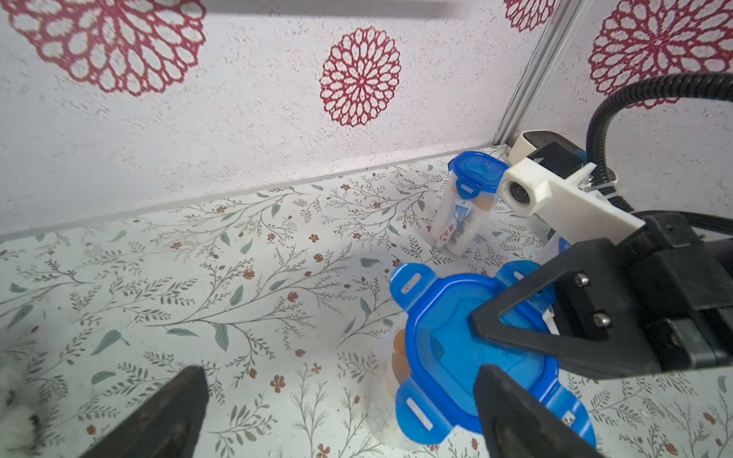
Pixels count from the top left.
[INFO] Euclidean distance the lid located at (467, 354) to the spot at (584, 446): 4.2 in
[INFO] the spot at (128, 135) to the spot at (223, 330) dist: 11.7 in
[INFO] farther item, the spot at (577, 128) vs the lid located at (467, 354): the spot at (577, 128)
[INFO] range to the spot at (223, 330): 13.8 in
